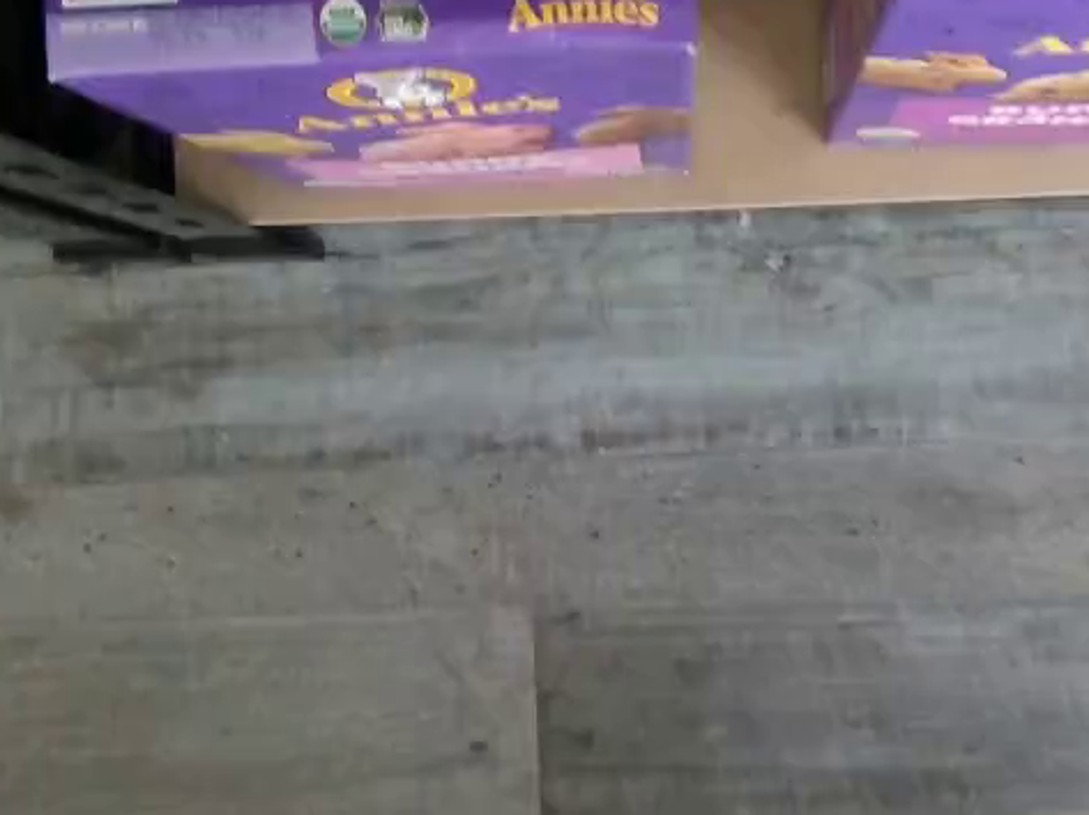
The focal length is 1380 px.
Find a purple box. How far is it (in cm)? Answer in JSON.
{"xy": [369, 21], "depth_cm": 28.9}
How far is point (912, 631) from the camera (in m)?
0.540
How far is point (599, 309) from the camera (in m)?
0.558
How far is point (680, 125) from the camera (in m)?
0.384
